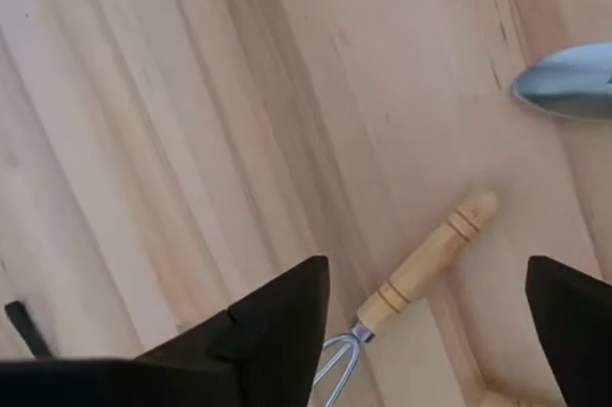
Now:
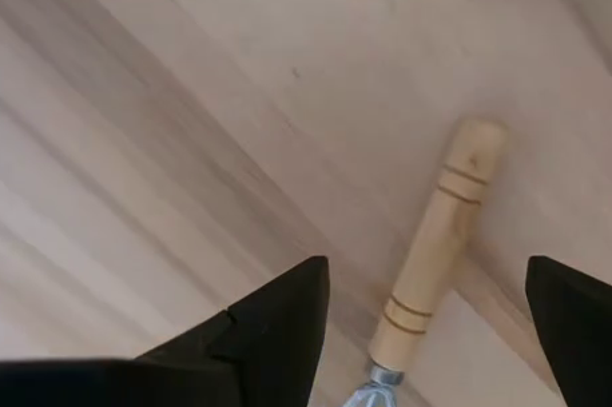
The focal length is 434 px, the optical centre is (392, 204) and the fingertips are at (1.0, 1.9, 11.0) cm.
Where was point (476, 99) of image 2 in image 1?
[488, 174]
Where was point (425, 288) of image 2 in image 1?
[412, 283]
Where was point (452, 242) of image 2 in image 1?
[441, 258]
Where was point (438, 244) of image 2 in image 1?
[432, 257]
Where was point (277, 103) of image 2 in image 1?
[367, 129]
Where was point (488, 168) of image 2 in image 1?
[482, 220]
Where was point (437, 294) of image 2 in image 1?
[417, 291]
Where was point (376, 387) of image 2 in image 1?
[351, 338]
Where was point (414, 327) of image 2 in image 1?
[396, 306]
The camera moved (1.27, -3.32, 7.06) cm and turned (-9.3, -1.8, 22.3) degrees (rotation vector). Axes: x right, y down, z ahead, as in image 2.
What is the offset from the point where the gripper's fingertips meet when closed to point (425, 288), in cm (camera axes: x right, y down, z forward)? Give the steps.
In image 1: (412, 283)
Lens distortion: small
With the camera's turn undone = (412, 283) rotated by (9.3, 1.8, -22.3) degrees = (440, 198)
Parallax in y = 198 - 288 = -90 px
Pixels from centre = 198 - 204 = -6 px
Depth = (focal length * move down - pixels from centre * move ahead) / parallax = (434 * (-3.32) - (-6) * 7.06) / (-90) = (-1440.88 - (-42.36)) / (-90) = -1398.52 / (-90) = 15.5 cm
Right of the camera = (x - centre x) * depth / focal length = (425 - 392) * 15.5 / 434 = 1.2 cm
Down from the camera = (y - centre y) * depth / focal length = (288 - 204) * 15.5 / 434 = 3.0 cm
From the fingertips = (right, down, depth) - fingertips = (1.2, 3.0, 15.5) - (1.0, 1.9, 11.0) = (0.2, 1.1, 4.5) cm
If I closed now, would that point be between the fingertips? no
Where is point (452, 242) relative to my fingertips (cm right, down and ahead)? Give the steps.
In image 1: (441, 258)
Lens distortion: small
With the camera's turn undone = (441, 258) rotated by (9.3, 1.8, -22.3) degrees = (458, 164)
Parallax in y = 164 - 242 = -78 px
Pixels from centre = 164 - 204 = -40 px
Depth = (focal length * move down - pixels from centre * move ahead) / parallax = (434 * (-3.32) - (-40) * 7.06) / (-78) = (-1440.88 - (-282.4)) / (-78) = -1158.48 / (-78) = 14.9 cm
Right of the camera = (x - centre x) * depth / focal length = (452 - 392) * 14.9 / 434 = 2.1 cm
Down from the camera = (y - centre y) * depth / focal length = (242 - 204) * 14.9 / 434 = 1.3 cm
From the fingertips = (right, down, depth) - fingertips = (2.1, 1.3, 14.9) - (1.0, 1.9, 11.0) = (1.1, -0.6, 3.9) cm
If I closed now, would that point be between the fingertips? no
